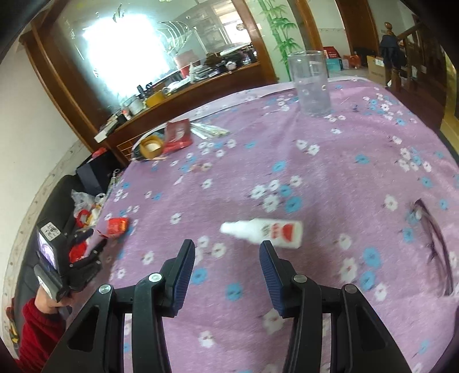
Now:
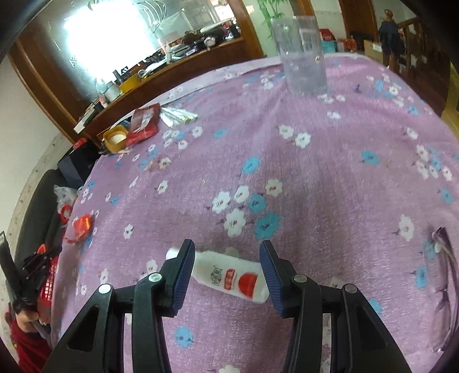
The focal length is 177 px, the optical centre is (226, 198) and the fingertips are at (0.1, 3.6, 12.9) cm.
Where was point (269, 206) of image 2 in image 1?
[293, 192]
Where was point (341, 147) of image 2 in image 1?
[341, 153]
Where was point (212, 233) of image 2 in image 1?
[254, 211]
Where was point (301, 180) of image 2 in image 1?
[314, 175]
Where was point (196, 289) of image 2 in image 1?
[245, 250]
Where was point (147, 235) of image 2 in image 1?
[197, 219]
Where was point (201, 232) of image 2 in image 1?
[245, 212]
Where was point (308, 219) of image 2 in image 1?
[320, 198]
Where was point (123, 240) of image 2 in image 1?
[170, 225]
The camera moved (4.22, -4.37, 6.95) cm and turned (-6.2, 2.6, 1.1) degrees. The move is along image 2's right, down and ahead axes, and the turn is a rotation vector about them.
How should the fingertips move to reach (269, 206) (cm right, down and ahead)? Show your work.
Same point in image 1: (293, 192)
Lens distortion: small
Corrected for the turn = (293, 192) rotated by (6.2, -2.6, -1.1) degrees = (284, 172)
Shift in y = 172 − 206 = -34 px
Pixels from centre = 172 − 198 = -26 px
Depth = (focal length × move down − pixels from centre × move ahead) ÷ shift = (177 × (-4.37) − (-26) × 6.95) ÷ (-34) = (-773.49 − (-180.7)) ÷ (-34) = -592.79 ÷ (-34) = 17.4 cm
Right of the camera = (x − centre x) × depth ÷ focal length = (269 − 226) × 17.4 ÷ 177 = 4.2 cm
Down from the camera = (y − centre y) × depth ÷ focal length = (206 − 198) × 17.4 ÷ 177 = 0.8 cm
From the fingertips = (right, down, depth) − fingertips = (4.2, 0.8, 17.4) − (0.1, 3.6, 12.9) = (4.1, -2.8, 4.5) cm
Between the fingers? no
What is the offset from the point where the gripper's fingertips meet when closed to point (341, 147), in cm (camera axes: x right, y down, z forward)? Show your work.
Same point in image 1: (341, 153)
Lens distortion: too large to triangulate
Estimated depth ≈ 17.2 cm
Right of the camera ≈ 13.8 cm
Down from the camera ≈ -6.1 cm
From the fingertips = (right, down, depth) − fingertips = (13.8, -6.1, 17.2) − (0.1, 3.6, 12.9) = (13.7, -9.7, 4.3) cm
Between the fingers? no
